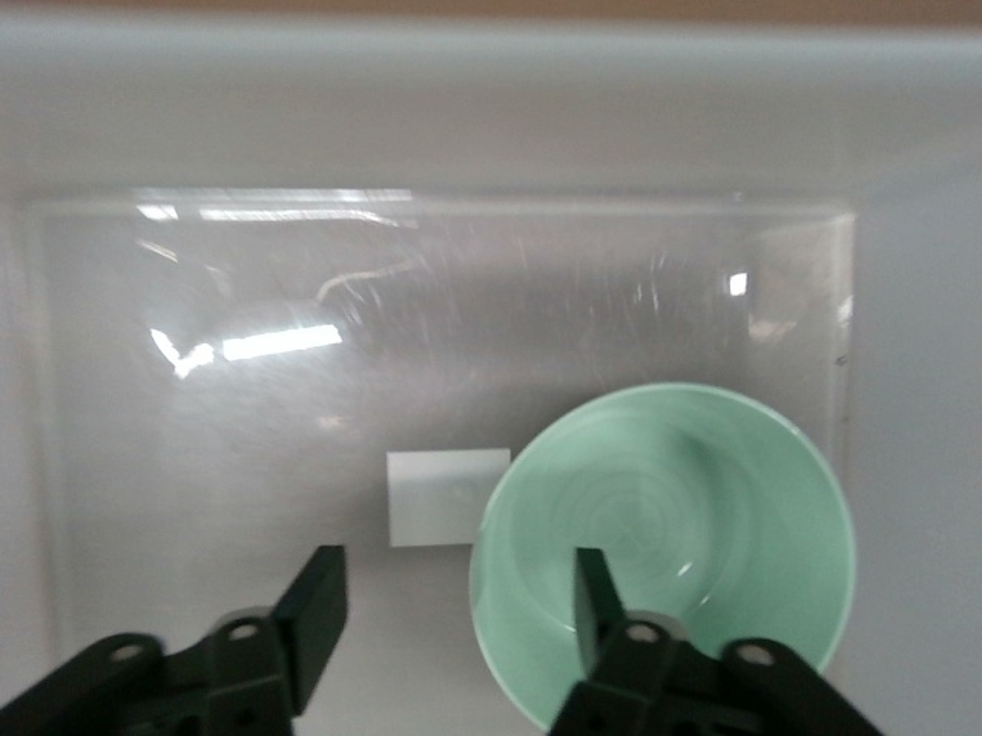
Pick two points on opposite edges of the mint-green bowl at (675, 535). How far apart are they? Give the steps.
Real size ≈ 12.0 cm
Edges: (469, 582), (846, 504)
Size in the image = sqrt((846 - 469)^2 + (582 - 504)^2) = 385 px
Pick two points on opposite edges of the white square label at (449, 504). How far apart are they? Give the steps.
Real size ≈ 3.5 cm
Edges: (447, 451), (451, 544)
Size in the image = sqrt((451 - 447)^2 + (544 - 451)^2) = 93 px
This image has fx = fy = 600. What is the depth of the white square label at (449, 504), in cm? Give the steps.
Depth = focal length * real size / size in the image = 600 * 3.5 / 93 = 22.6 cm
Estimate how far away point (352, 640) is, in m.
0.221
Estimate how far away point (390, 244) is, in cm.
20.8
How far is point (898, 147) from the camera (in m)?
0.169
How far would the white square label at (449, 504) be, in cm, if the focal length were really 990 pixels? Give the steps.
Depth = focal length * real size / size in the image = 990 * 3.5 / 93 = 37.3 cm
